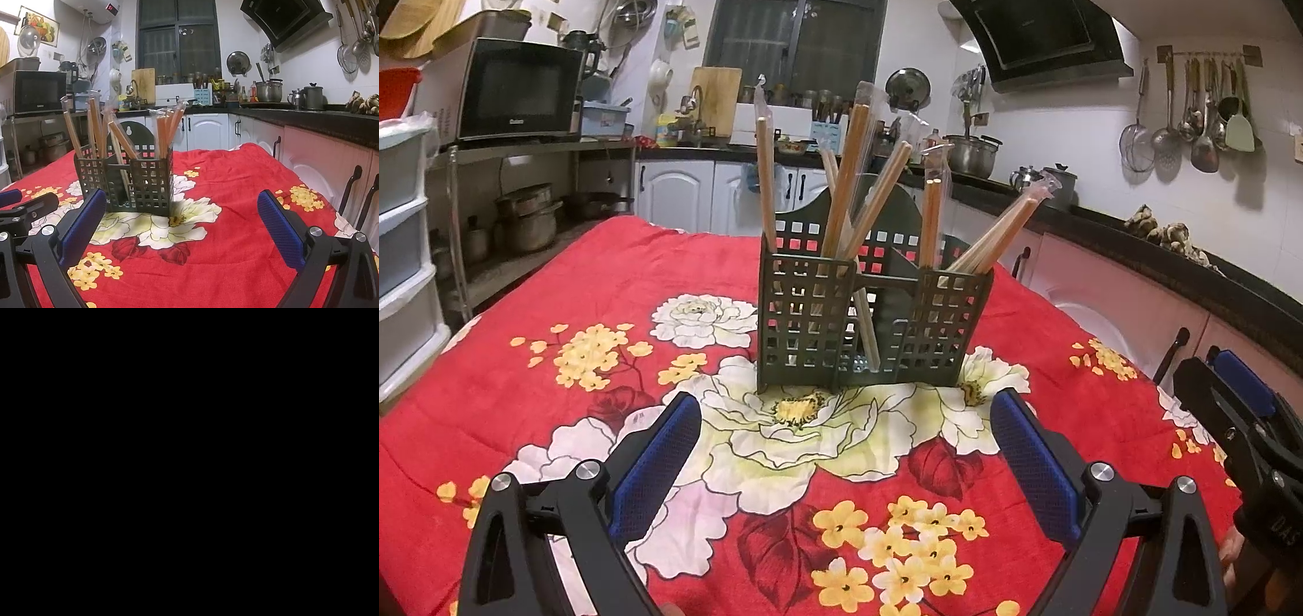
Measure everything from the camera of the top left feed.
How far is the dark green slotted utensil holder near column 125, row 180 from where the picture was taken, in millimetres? 304mm
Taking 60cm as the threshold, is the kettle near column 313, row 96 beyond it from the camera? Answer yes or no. yes
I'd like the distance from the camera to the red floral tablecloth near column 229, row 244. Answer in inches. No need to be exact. 9in
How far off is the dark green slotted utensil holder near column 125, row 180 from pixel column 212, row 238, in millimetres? 169mm
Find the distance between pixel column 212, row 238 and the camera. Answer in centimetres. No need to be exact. 25cm
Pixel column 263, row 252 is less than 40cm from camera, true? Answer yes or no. yes
